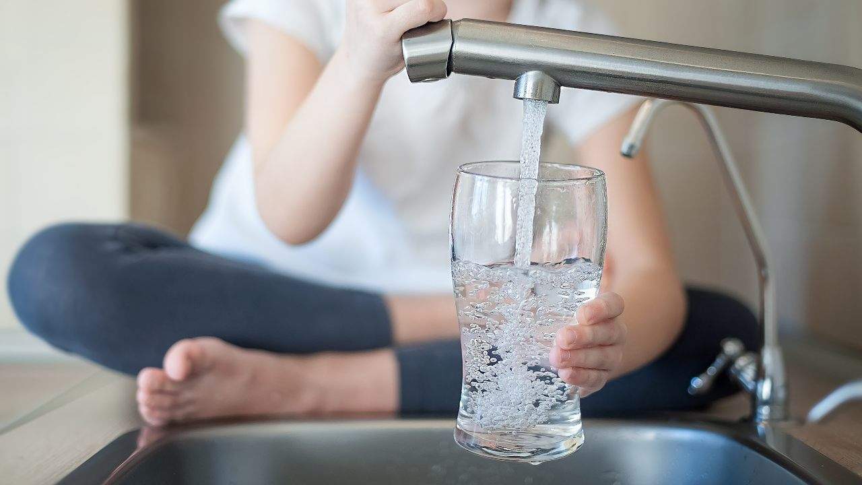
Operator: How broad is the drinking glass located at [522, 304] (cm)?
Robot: 7.0 centimetres
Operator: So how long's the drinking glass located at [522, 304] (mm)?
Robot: 149 millimetres
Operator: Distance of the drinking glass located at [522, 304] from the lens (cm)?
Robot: 66.4 centimetres
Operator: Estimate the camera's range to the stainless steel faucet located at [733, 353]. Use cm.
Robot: 92.8 centimetres
